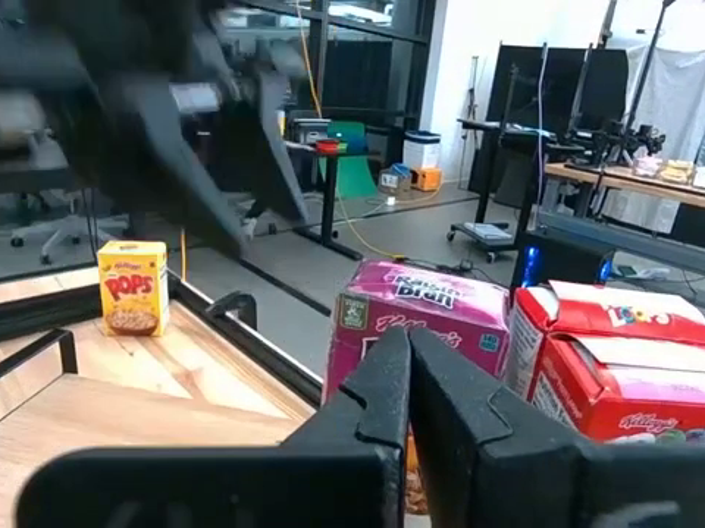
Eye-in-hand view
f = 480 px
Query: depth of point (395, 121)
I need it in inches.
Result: Its depth is about 214.3 in.
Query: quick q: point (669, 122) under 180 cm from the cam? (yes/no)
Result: No.
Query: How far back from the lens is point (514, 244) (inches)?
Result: About 145.7 in.
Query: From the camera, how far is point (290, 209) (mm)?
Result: Roughly 255 mm from the viewpoint.
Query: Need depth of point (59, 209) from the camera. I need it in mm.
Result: Its depth is about 3374 mm.
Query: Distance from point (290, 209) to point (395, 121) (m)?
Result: Looks like 5.459 m.
